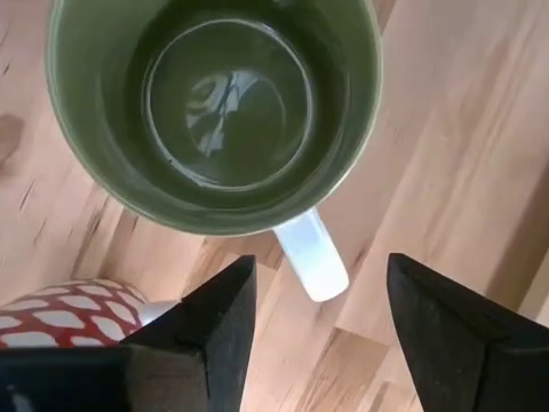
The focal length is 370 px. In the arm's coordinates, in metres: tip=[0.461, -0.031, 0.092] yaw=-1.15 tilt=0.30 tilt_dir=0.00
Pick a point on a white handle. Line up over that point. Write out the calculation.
White handle: at (311, 262)
Going straight down, the gripper lands at: (316, 257)
Offset right in the image ≈ -0.001 m
Offset up in the image ≈ -0.002 m
Image right, in the arm's axes = (cos(yaw), sin(yaw)) = (cos(-1.15), sin(-1.15)) = (0.408, -0.913)
Image up, in the arm's axes = (-sin(yaw), cos(yaw)) = (0.913, 0.408)
Move = offset right × image right + offset up × image up = -0.001 × (0.408, -0.913) + (-0.002) × (0.913, 0.408) = (-0.002, 0.000) m
New position = tip + move = (0.461, -0.031) + (-0.002, 0.000) = (0.459, -0.031) m
Length of the move = √((-0.002)² + 0.000²) = 0.002 m
Lined up before moving (within 0.02 m)? 0.002 < 0.02, so yes
